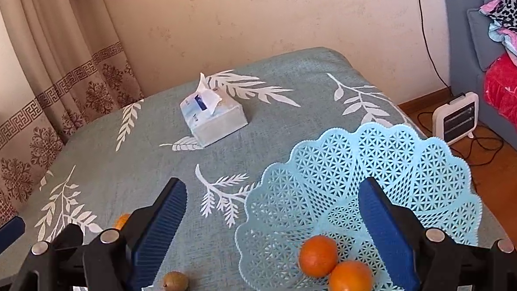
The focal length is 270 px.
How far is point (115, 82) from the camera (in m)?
1.10
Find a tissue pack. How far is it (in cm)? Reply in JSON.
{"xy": [213, 116], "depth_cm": 43.2}
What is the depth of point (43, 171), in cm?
56.0
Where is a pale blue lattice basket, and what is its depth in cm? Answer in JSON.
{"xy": [305, 196], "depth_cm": 28.1}
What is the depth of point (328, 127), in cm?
39.2
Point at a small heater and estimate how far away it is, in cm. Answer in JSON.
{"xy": [456, 118], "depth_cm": 104.4}
